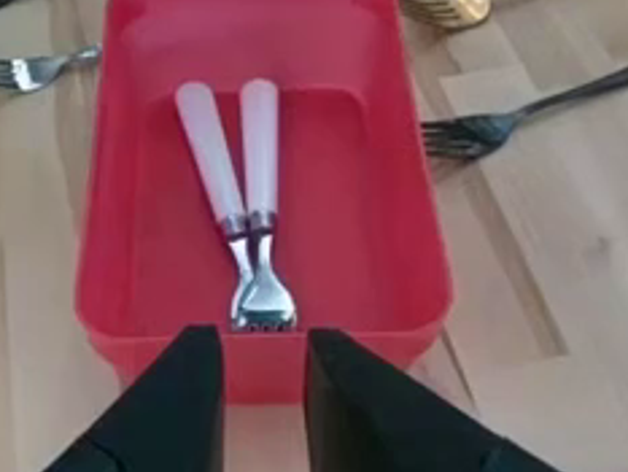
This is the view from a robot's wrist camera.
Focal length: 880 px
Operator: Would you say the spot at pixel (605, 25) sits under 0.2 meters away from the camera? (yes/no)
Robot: No
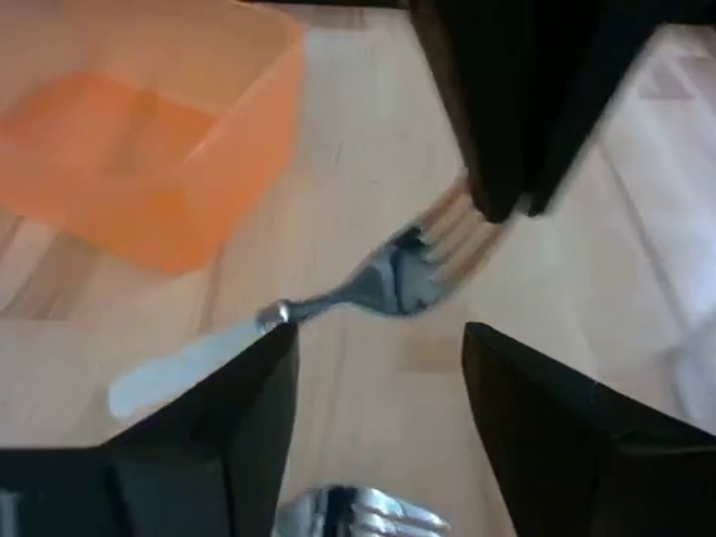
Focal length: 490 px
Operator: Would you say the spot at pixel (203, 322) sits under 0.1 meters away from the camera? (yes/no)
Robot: No
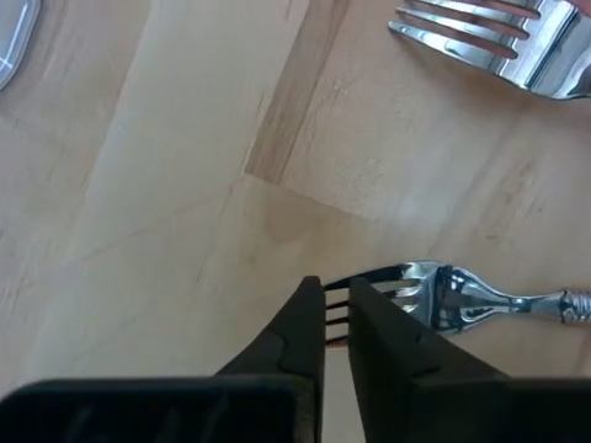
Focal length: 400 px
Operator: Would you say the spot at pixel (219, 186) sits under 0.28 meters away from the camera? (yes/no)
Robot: Yes
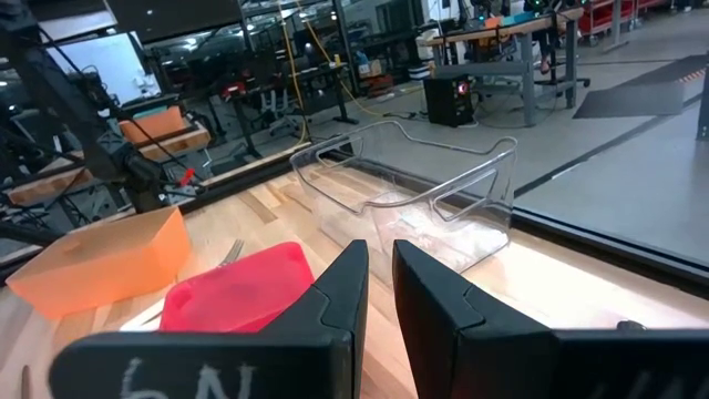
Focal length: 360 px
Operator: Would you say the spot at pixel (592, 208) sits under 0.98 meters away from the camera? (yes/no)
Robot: No
